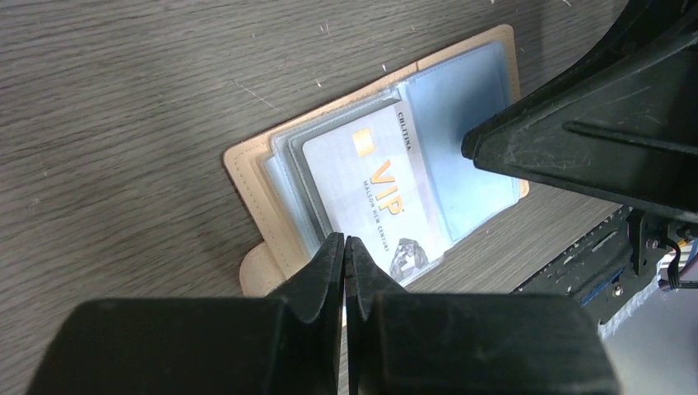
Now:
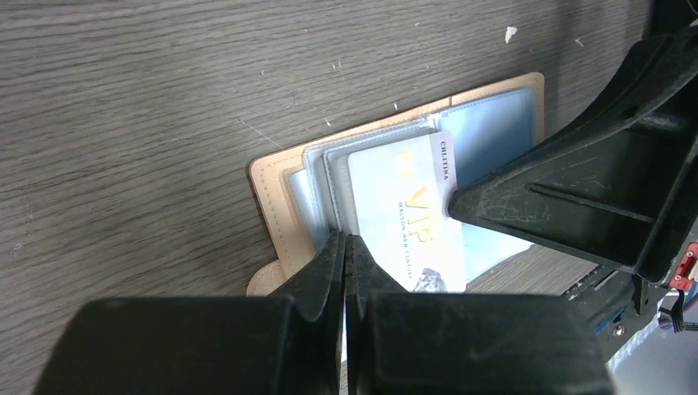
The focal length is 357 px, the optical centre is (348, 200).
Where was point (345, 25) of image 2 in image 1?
out of view
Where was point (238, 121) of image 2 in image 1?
[232, 82]
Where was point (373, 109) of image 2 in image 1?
[362, 71]
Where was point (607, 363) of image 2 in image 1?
[607, 323]
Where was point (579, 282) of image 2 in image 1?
[576, 243]
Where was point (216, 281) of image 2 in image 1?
[220, 237]
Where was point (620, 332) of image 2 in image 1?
[619, 292]
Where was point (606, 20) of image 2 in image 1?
out of view
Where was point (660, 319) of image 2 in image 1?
[660, 282]
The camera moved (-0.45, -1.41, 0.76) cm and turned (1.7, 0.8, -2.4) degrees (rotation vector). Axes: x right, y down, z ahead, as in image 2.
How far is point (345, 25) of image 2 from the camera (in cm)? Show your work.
In image 1: out of view, so can't triangulate
Depth by eye ≈ 14.1 cm
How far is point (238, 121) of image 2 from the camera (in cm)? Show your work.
In image 1: (232, 82)
Lens distortion: small
With the camera's turn undone = (232, 82) rotated by (-1.7, -0.8, 2.4) degrees = (232, 88)
Parallax in y = 88 − 121 = -33 px
Pixels from centre = 88 − 200 = -112 px
Depth = (focal length × move down − pixels from centre × move ahead) / parallax = (357 × (-1.41) − (-112) × 0.76) / (-33) = (-503.37 − (-85.12)) / (-33) = -418.25 / (-33) = 12.7 cm
